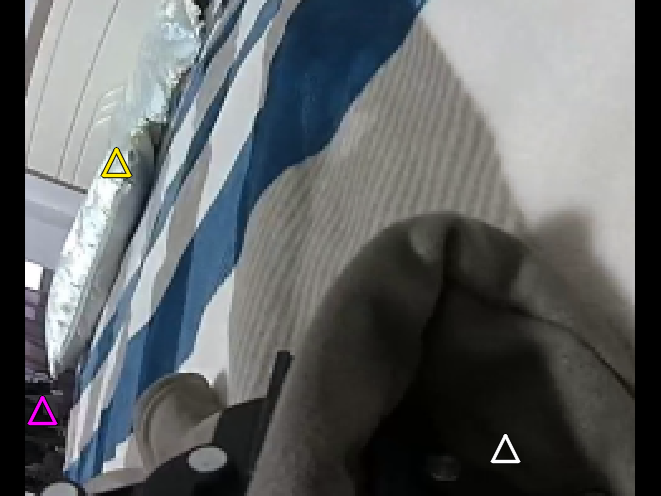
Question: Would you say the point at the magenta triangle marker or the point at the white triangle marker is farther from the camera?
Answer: The point at the magenta triangle marker.

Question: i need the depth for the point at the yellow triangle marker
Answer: About 105.3 cm.

